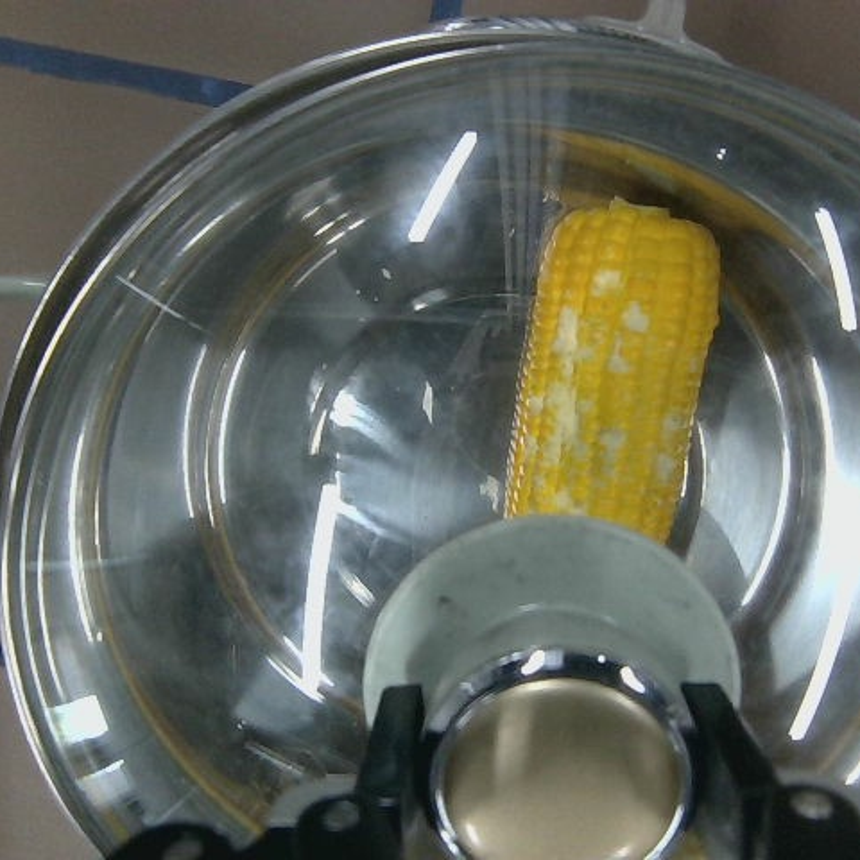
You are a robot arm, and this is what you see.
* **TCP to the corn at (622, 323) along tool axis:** 0.064 metres.
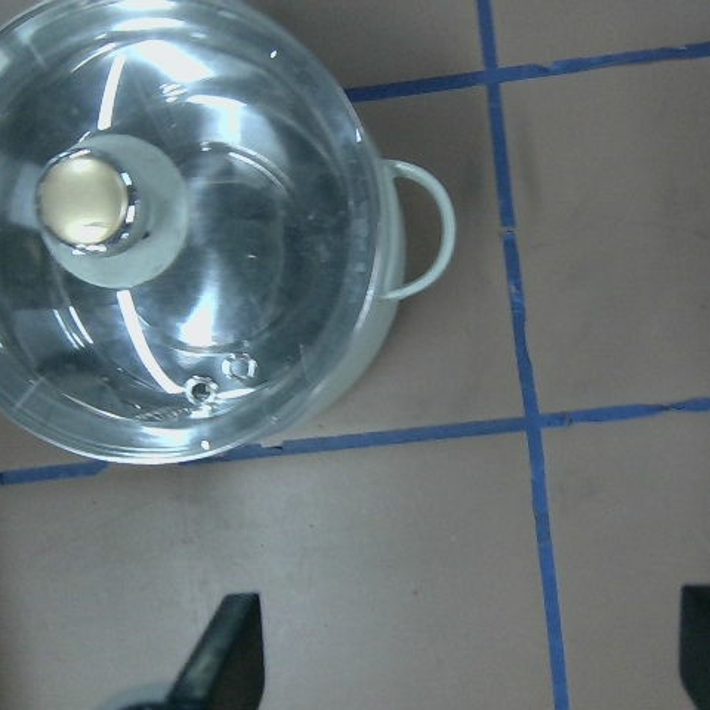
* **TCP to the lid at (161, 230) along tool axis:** 0.151 metres.
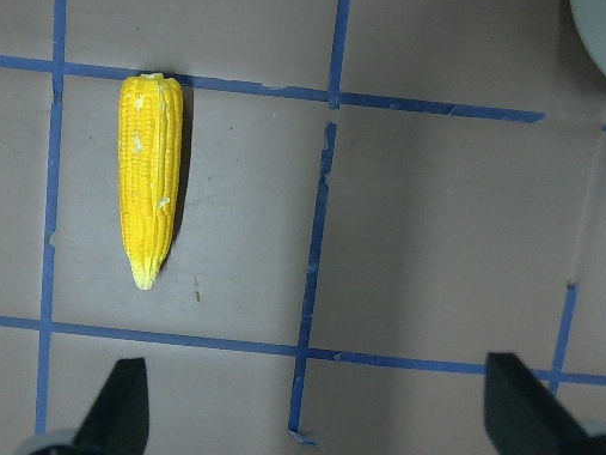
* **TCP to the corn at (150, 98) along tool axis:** 0.291 metres.
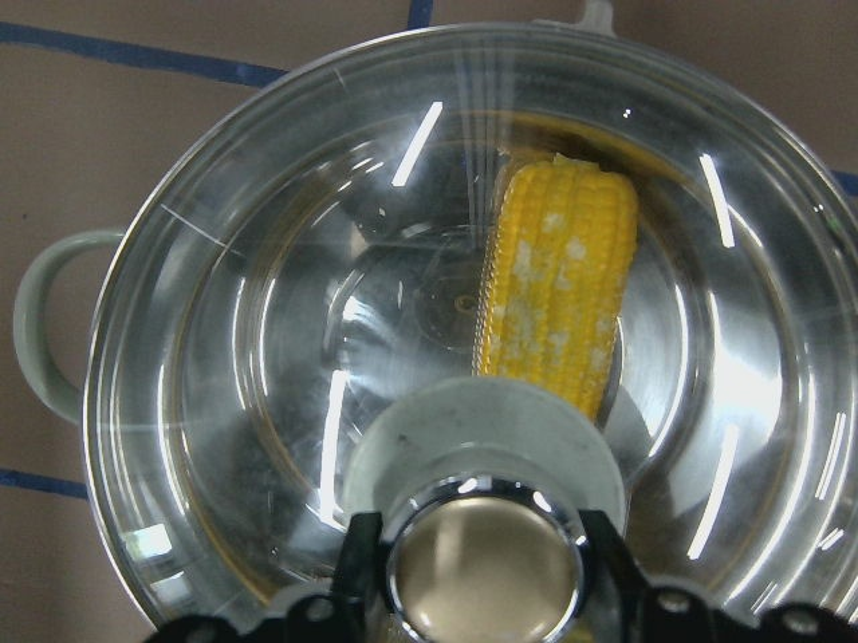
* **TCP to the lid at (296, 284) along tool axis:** 0.115 metres.
